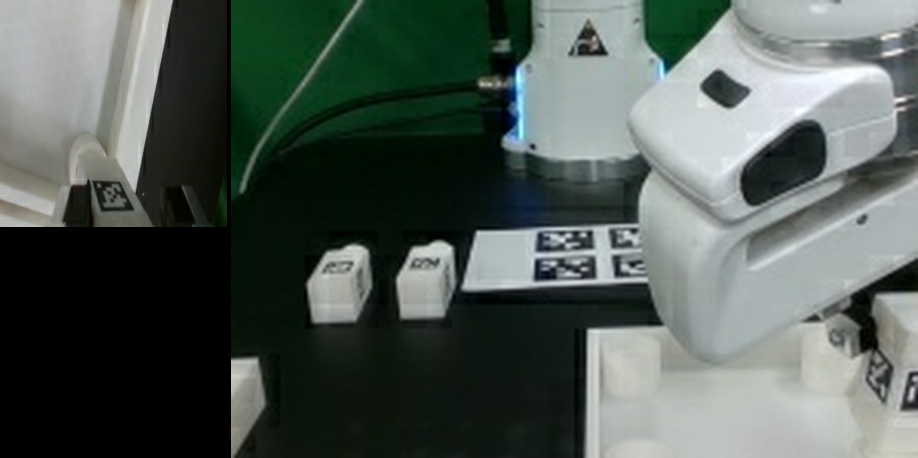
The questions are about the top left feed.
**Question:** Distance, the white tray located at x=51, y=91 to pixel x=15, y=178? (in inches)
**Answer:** approximately 1.9in

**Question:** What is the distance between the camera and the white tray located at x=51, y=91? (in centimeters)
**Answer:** approximately 14.3cm

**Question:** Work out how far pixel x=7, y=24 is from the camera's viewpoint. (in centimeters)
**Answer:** approximately 12.9cm

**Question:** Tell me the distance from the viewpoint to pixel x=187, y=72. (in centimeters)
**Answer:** approximately 19.8cm

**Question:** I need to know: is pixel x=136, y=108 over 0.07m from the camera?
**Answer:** yes

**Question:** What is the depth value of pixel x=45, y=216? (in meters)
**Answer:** approximately 0.125m

